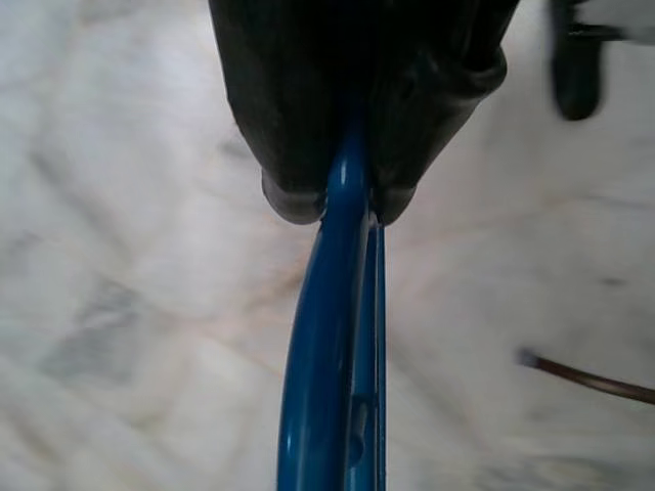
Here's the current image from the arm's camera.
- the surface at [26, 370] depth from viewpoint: 74.9 centimeters
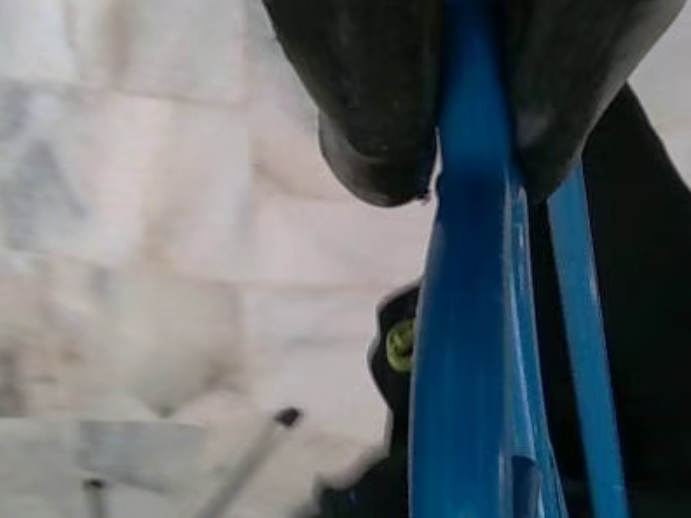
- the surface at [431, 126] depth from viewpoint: 7.3 centimeters
